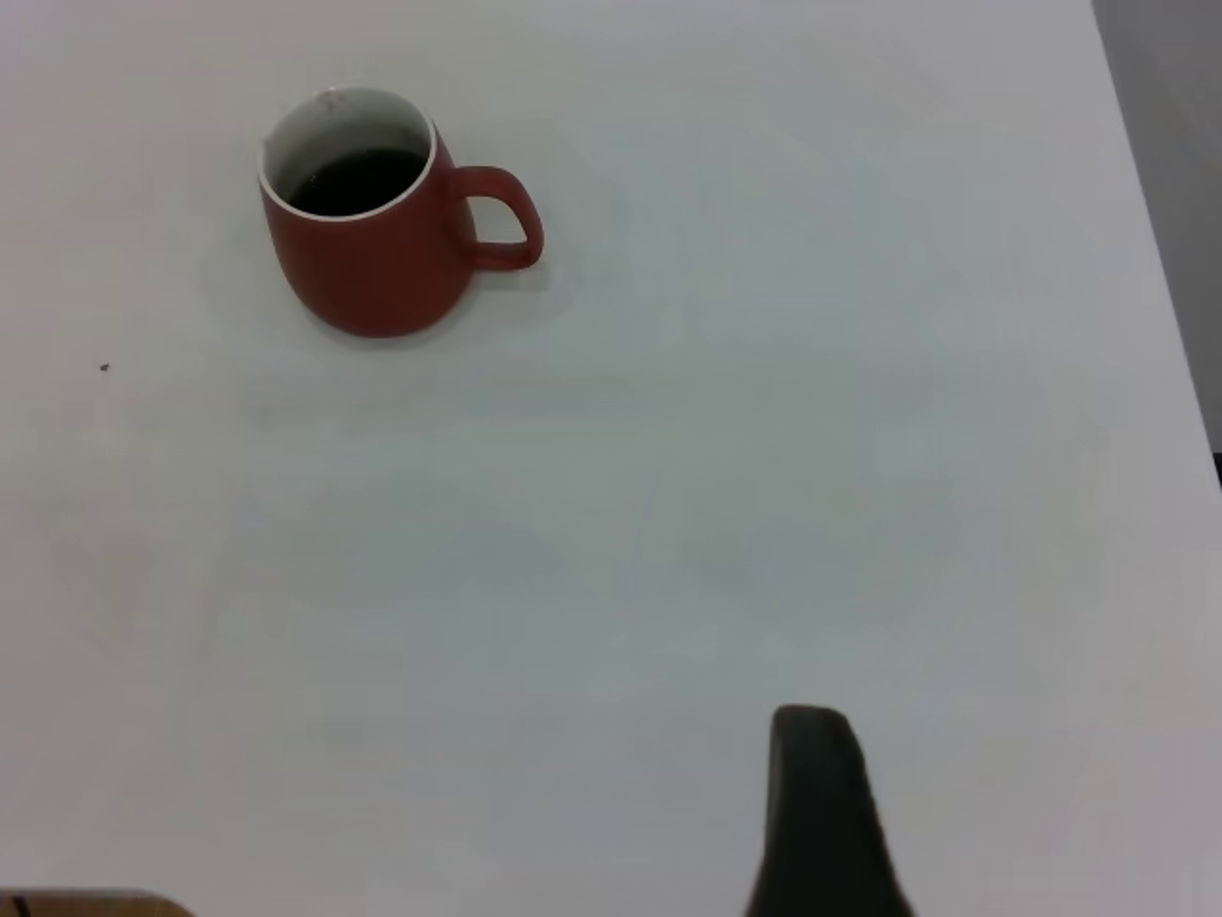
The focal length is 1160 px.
straight-line distance the cup handle at pixel [493, 182] to the red cup at pixel [379, 272] ... 7.4cm
the red cup at pixel [379, 272] physical width ... 9.4cm
